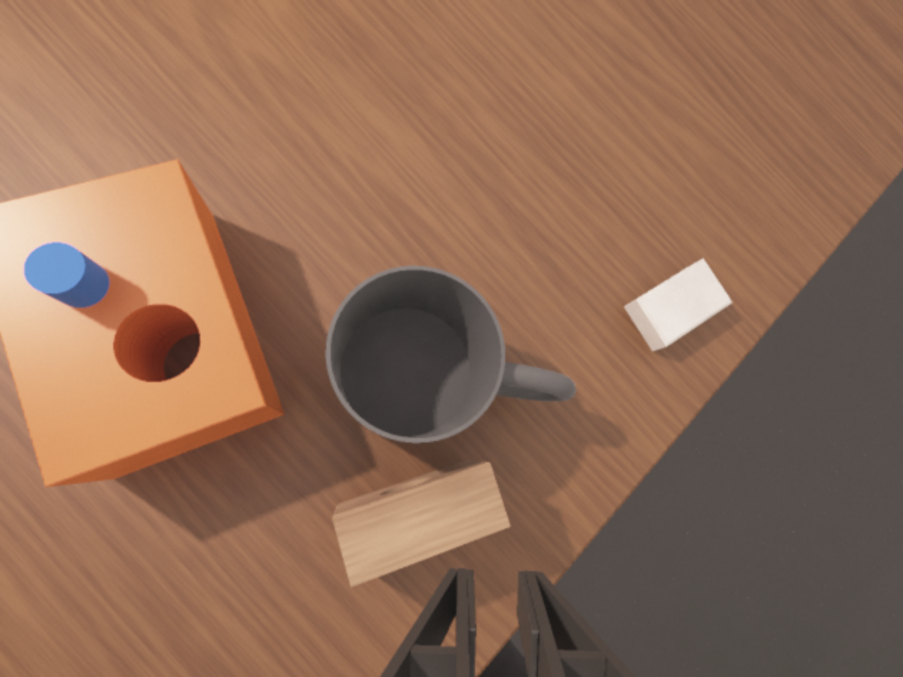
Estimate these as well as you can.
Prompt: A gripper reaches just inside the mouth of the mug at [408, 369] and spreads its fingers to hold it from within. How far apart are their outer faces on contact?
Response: 6.8 centimetres

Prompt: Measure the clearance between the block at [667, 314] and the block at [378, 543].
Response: 12.0 centimetres

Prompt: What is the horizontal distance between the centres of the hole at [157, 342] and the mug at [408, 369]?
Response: 9.7 centimetres

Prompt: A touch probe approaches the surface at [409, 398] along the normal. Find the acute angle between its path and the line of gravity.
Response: 0°

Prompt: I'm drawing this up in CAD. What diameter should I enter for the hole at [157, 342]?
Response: 3.0 centimetres

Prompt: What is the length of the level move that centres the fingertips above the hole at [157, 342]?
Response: 12.2 centimetres

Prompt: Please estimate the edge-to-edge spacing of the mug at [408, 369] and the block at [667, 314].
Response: 6.7 centimetres

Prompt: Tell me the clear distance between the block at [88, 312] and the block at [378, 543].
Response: 4.9 centimetres

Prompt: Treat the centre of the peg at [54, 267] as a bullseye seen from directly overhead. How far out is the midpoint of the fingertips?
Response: 15.7 centimetres

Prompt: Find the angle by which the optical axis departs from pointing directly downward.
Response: 16°

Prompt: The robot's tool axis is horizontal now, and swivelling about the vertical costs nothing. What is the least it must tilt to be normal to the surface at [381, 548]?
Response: 90°

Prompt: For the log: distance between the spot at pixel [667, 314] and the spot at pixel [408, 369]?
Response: 14.0 centimetres

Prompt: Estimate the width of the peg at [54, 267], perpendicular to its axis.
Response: 1.8 centimetres

